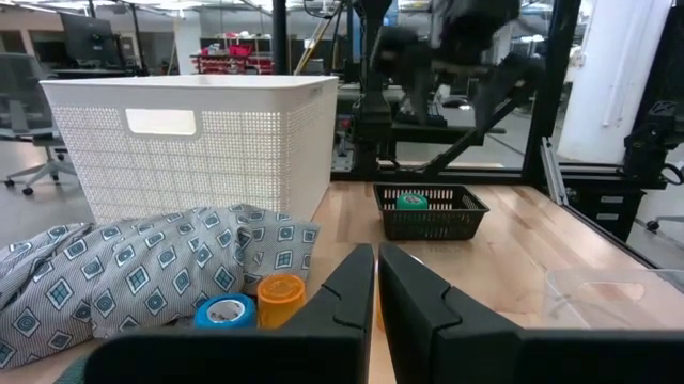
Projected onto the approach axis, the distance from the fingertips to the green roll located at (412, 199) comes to 39.3 cm.
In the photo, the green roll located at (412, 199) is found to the right of the gripper.
